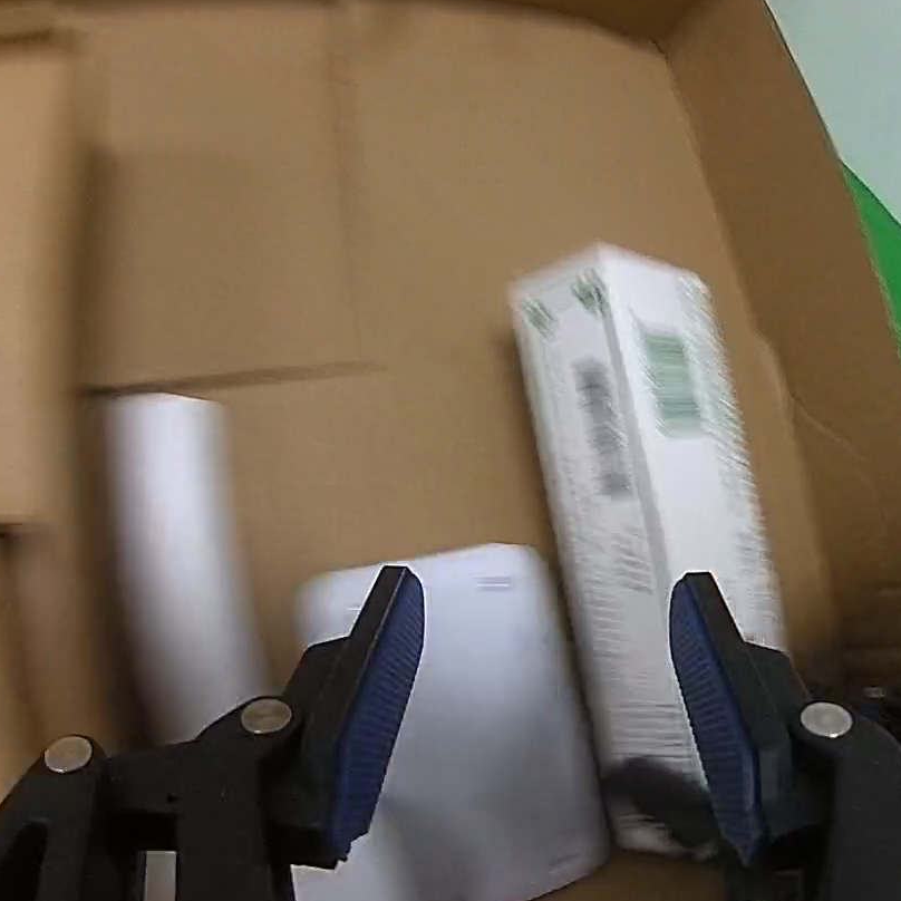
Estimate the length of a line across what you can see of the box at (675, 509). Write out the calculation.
Actual size ≈ 6.3 cm
Edge pixels: (556, 533), (755, 494)
Size in the image = sqrt((755 - 556)^2 + (533 - 494)^2) = 203 px
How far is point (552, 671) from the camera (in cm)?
19.7
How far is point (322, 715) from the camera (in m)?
0.078
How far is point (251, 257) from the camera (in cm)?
21.1
